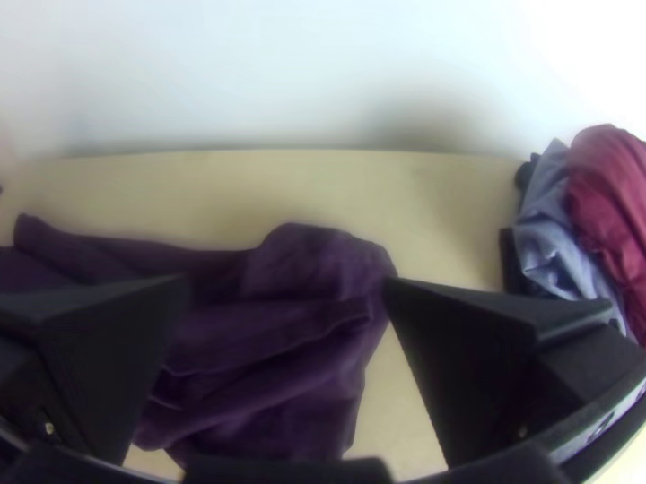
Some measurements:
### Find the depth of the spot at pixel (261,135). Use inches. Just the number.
20.7

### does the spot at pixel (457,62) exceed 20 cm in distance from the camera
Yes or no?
Yes.

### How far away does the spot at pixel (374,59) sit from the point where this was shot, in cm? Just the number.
39.2

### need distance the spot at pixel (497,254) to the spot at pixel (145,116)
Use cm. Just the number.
63.3

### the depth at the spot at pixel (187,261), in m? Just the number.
0.267

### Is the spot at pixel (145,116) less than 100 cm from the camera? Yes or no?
Yes.

